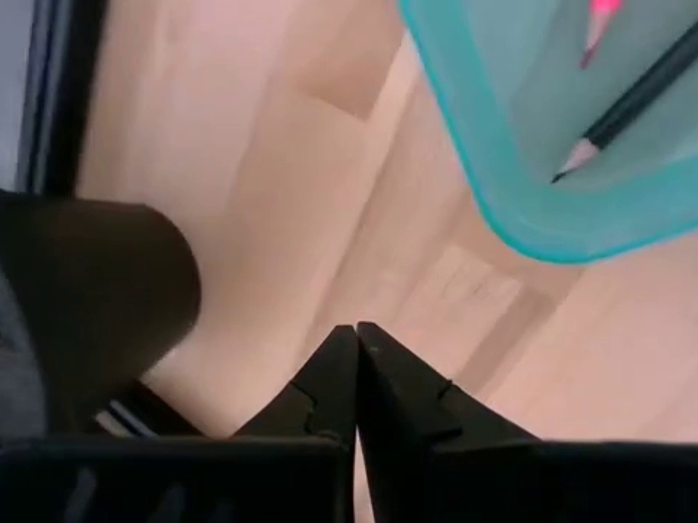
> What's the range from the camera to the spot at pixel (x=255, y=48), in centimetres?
18.8 centimetres.
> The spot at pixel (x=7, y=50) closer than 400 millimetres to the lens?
Yes.
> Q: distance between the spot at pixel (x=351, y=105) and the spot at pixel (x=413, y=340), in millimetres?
95 millimetres.
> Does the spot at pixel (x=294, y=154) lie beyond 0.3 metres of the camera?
No.
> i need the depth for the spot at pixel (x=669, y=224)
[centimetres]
15.1 centimetres.
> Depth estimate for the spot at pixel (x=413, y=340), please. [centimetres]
19.1 centimetres.
